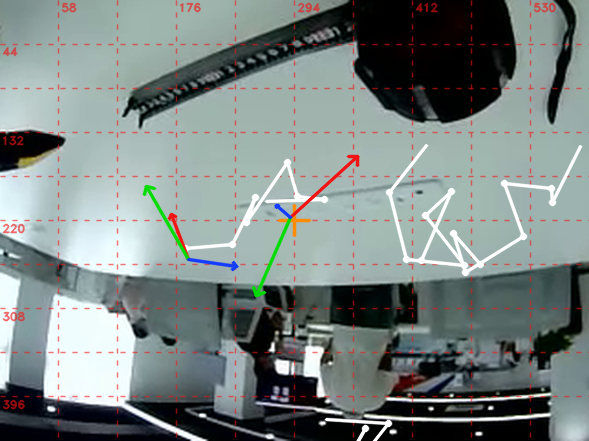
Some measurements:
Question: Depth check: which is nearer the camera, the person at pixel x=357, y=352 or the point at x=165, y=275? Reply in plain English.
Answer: Of the person at pixel x=357, y=352 and the point at x=165, y=275, the camera is closer to the point at x=165, y=275.

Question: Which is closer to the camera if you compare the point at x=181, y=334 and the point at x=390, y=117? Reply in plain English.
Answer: Between the point at x=390, y=117 and the point at x=181, y=334, the nearer to the camera turns out to be the point at x=390, y=117.

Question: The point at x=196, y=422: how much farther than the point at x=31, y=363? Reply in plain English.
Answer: Relative to the camera, the point at x=196, y=422 is deeper than the point at x=31, y=363 by 1.52 m.

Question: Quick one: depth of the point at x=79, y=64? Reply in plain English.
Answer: In this image, the depth of the point at x=79, y=64 is roughly 0.29 m.

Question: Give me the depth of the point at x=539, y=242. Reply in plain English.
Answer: The camera depth at the point at x=539, y=242 is 0.62 m.

